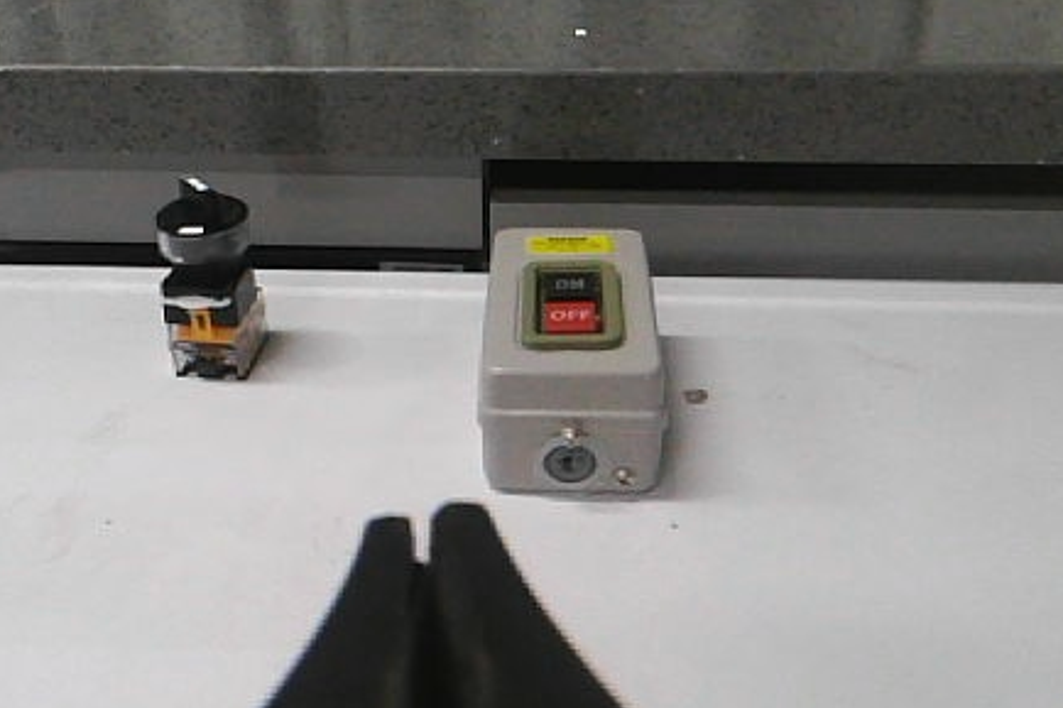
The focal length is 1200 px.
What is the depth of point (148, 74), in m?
0.500
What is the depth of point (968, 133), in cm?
46.8
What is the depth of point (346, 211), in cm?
54.0
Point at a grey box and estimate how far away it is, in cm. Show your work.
Position in the image: (571, 356)
Opposite edges: (481, 362), (664, 362)
Apparent size = 664 − 481 = 183 px
Actual size ≈ 5.7 cm
Distance = focal length × actual size / apparent size = 1200 × 5.7 / 183 = 37.4 cm
